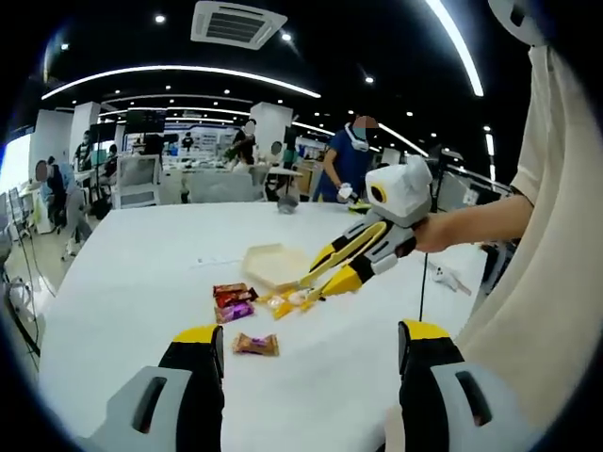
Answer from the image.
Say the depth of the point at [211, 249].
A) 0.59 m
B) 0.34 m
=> A) 0.59 m
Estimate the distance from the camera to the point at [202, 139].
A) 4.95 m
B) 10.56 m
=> A) 4.95 m
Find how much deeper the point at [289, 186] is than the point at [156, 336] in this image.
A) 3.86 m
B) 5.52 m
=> A) 3.86 m
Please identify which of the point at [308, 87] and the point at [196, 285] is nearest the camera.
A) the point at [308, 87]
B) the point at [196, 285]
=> B) the point at [196, 285]
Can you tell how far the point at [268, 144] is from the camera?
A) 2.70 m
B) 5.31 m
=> B) 5.31 m
